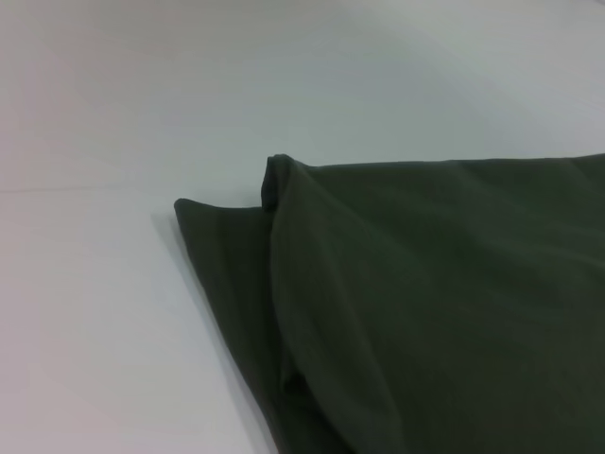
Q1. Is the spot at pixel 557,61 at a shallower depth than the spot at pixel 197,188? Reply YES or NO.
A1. NO

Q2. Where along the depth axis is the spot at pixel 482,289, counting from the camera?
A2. ~30.4 cm

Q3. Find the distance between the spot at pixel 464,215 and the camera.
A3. ~35.4 cm

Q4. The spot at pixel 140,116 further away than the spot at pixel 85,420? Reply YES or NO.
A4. YES

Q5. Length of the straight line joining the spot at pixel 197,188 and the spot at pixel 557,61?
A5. ~51.5 cm

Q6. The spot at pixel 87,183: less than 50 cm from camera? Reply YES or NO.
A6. YES

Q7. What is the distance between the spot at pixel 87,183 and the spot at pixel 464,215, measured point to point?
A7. ~22.7 cm

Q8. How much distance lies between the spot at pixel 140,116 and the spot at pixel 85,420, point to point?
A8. ~25.8 cm

